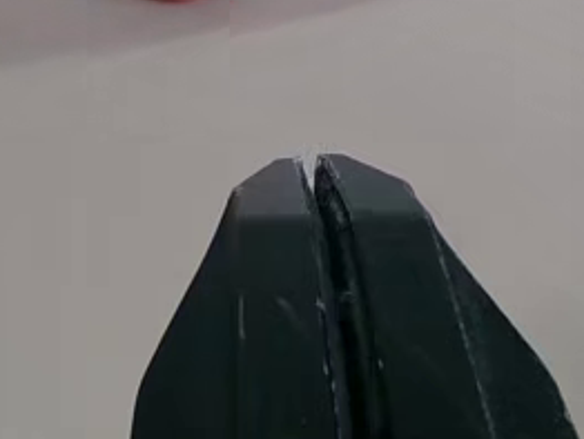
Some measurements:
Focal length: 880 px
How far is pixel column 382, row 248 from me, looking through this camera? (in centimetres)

7.5 cm

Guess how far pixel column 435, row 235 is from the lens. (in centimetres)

7.8 cm

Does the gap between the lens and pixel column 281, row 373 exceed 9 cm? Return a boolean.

false

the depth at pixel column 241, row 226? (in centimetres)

7.9 cm

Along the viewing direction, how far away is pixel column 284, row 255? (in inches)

3.0 in

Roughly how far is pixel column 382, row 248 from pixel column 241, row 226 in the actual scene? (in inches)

0.5 in

